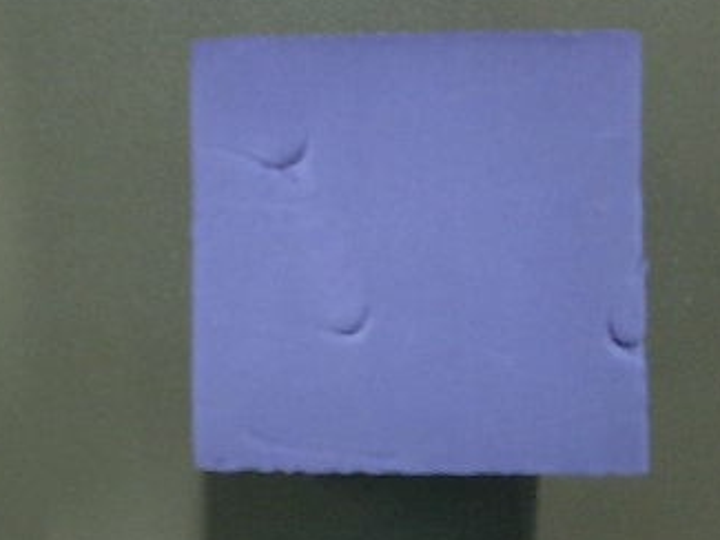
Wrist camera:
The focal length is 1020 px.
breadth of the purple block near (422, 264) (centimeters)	6
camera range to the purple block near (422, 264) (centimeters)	14
